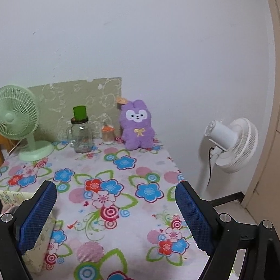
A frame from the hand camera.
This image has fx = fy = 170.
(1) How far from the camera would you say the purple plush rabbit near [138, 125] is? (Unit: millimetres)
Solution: Around 681 mm
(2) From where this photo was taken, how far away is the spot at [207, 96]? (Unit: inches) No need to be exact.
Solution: Around 33 in
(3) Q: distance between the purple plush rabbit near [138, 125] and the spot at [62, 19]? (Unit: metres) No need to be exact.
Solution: Around 0.59 m
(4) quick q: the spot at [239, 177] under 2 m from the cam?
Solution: Yes
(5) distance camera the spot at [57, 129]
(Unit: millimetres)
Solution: Around 737 mm
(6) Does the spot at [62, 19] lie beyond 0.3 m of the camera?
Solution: Yes
